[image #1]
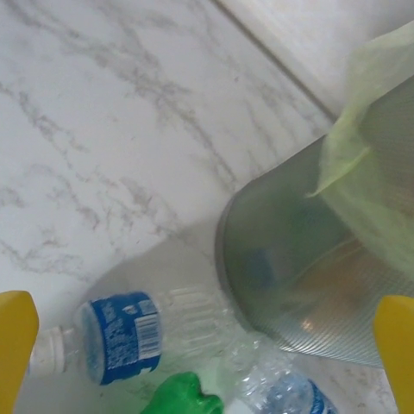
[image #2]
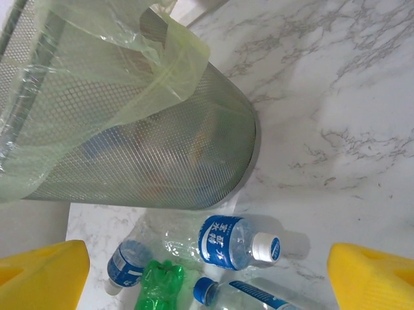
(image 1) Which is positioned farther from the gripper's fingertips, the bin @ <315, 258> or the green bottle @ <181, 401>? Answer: the green bottle
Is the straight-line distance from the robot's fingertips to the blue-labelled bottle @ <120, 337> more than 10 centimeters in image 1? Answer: yes
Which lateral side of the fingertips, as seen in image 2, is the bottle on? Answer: right
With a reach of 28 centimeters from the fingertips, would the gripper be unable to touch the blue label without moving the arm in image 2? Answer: no
